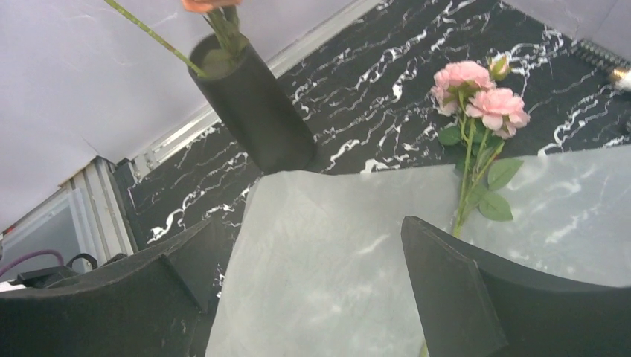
Trimming the picture strip by strip from its bottom, does the leaf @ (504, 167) survive longer than the peach rose @ (495, 105)?
No.
To turn away from the leaf, should the wrist camera pan right or left?
Left.
Loading items starting from the right side of the image, is the black vase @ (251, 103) loaded before or after the leaf?
After.
Suppose the black vase was accidentally set down in the peach rose @ (495, 105)'s spot. To return it, should it go left or right in this view?
Left.
If the screen darkens row by row starting at the top, which of the peach rose @ (495, 105) or the leaf goes dark first?
The peach rose.
Panning which way, right or left, would be a mistake if you want the peach rose @ (495, 105) centred in the shot?
Left.
